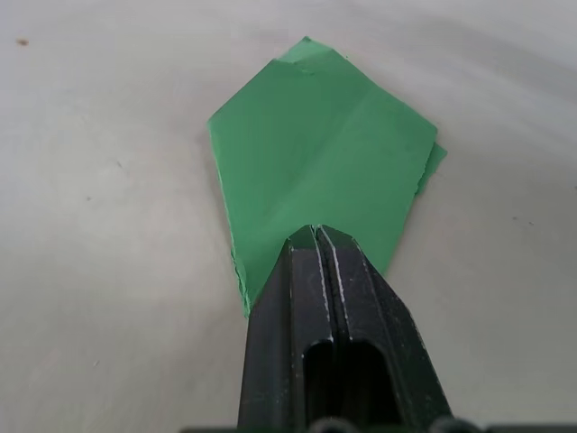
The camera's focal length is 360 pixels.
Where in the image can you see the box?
not in view

